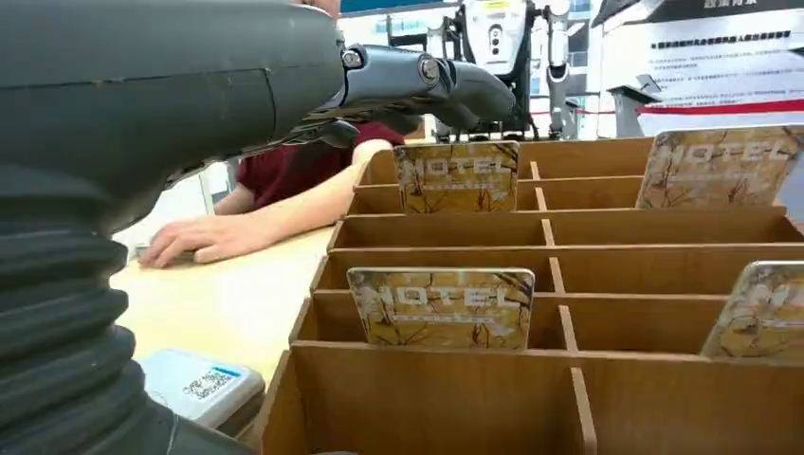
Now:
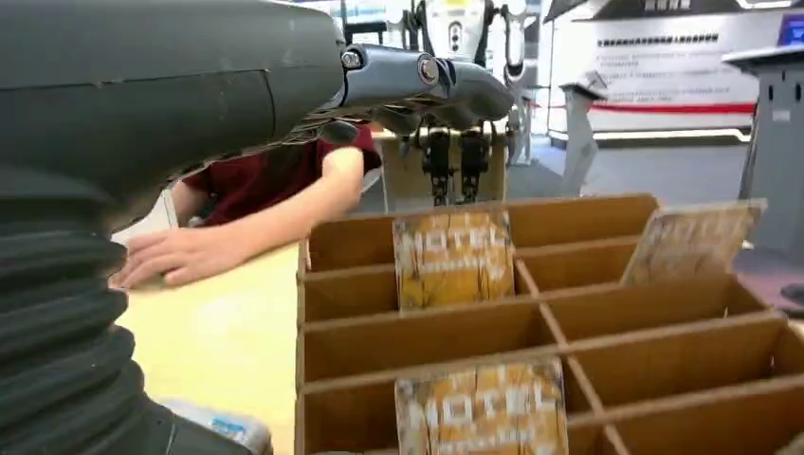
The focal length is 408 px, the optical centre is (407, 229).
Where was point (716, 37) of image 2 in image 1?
[788, 34]
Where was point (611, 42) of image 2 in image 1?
[666, 44]
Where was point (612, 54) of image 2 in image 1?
[667, 57]
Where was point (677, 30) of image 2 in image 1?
[742, 29]
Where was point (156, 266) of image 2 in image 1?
[188, 244]
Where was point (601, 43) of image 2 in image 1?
[655, 45]
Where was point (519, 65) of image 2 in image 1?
[561, 67]
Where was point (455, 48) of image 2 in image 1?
[495, 52]
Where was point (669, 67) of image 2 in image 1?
[733, 68]
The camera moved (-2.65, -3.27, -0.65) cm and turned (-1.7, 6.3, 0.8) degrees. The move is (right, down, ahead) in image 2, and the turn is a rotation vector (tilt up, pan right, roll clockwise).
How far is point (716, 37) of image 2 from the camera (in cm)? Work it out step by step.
In image 1: (788, 34)
Lens distortion: small
Corrected for the turn = (788, 34) rotated by (1.7, -6.3, -0.8) degrees = (714, 32)
Shift in y = 32 - 37 = -5 px, too small to triangulate
Depth ~ 332.0 cm
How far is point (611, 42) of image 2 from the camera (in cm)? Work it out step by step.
In image 1: (666, 44)
Lens distortion: small
Corrected for the turn = (666, 44) rotated by (1.7, -6.3, -0.8) degrees = (607, 38)
Shift in x = 607 - 611 = -4 px, too small to triangulate
Depth ~ 350.0 cm
